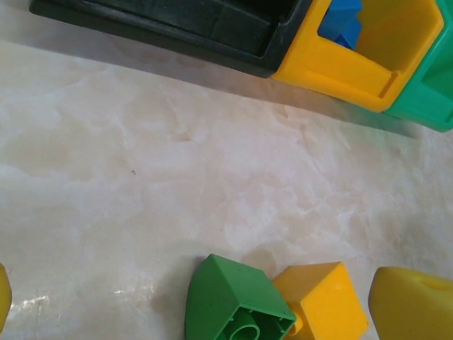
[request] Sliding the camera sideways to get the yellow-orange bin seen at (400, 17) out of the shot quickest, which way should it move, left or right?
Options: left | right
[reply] left
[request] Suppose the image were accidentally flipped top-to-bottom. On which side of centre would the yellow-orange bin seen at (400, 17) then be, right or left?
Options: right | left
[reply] right
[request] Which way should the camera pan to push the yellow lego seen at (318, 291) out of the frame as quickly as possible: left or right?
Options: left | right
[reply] left
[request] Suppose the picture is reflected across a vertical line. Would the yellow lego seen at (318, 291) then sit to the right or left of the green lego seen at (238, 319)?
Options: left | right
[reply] left
